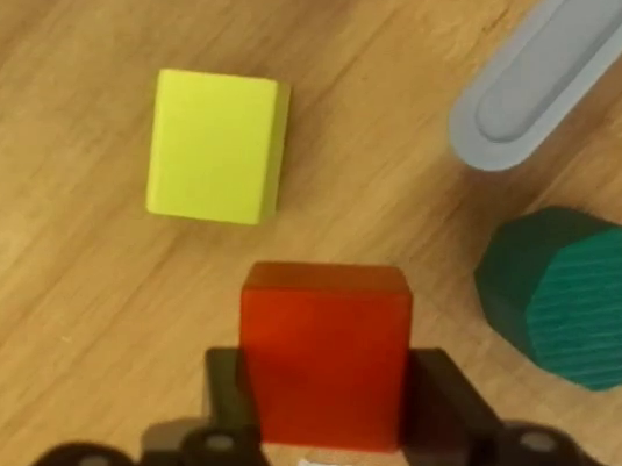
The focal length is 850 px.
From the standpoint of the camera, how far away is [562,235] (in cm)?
21.3

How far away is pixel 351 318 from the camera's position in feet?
0.559

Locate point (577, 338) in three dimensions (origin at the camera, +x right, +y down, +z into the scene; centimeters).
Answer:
(6.1, 2.5, 20.9)

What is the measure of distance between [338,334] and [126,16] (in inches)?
4.20

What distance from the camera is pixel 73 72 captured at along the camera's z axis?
223mm

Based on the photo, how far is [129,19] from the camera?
22.3cm

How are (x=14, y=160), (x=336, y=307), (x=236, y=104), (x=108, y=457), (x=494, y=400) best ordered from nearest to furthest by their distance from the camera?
(x=108, y=457), (x=336, y=307), (x=236, y=104), (x=14, y=160), (x=494, y=400)

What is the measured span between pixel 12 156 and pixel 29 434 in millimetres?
81

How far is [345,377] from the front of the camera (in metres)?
0.171

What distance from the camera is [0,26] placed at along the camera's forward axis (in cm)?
21.9

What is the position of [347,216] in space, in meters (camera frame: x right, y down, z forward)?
(0.009, -0.004, 0.237)

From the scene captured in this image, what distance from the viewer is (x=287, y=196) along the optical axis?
0.235 metres

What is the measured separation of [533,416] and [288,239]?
8.6 centimetres

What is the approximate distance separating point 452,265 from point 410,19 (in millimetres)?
66

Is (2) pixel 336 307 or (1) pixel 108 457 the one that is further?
(2) pixel 336 307

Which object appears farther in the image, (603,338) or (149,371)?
(149,371)

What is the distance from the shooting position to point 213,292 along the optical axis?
23.6cm
